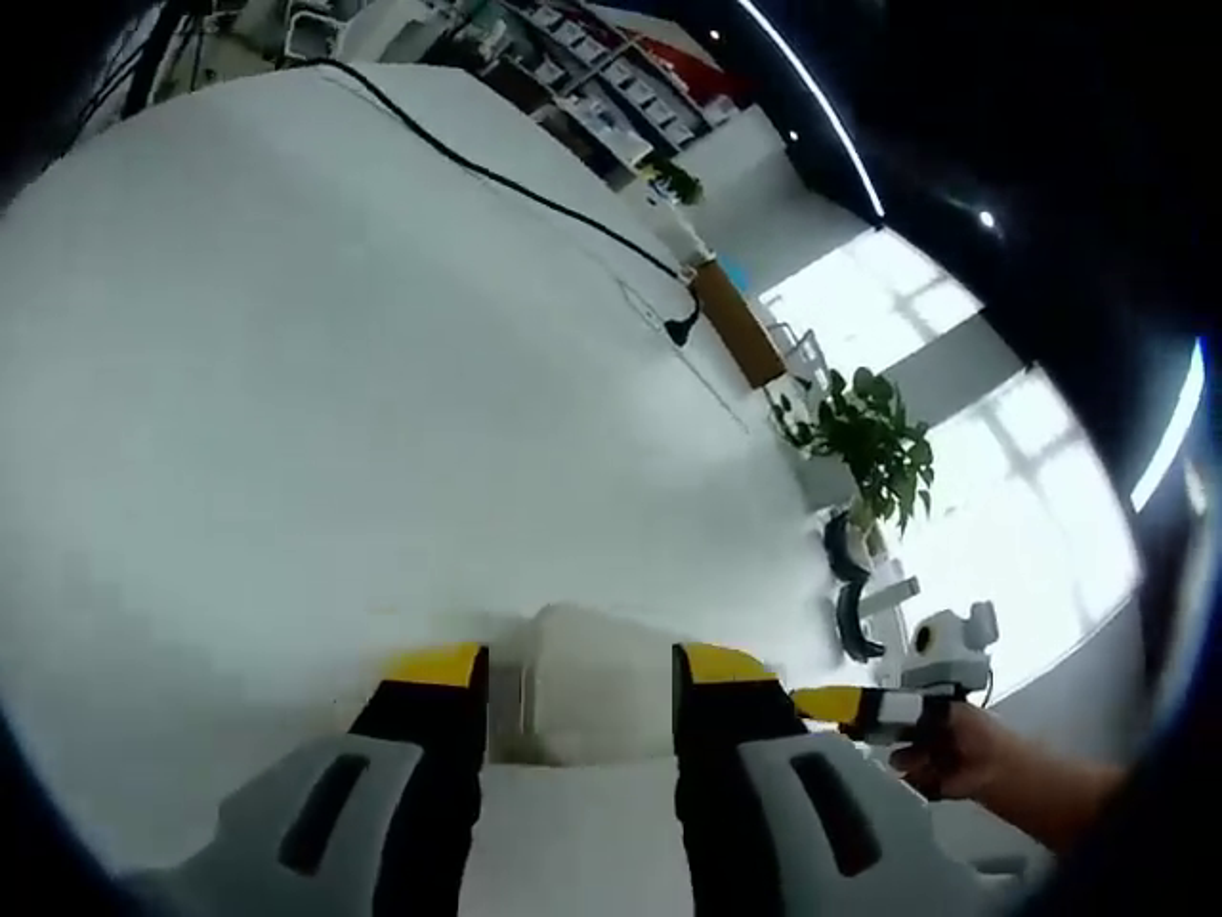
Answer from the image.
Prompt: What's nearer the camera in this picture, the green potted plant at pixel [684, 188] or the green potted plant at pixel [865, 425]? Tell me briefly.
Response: The closer one is the green potted plant at pixel [865, 425].

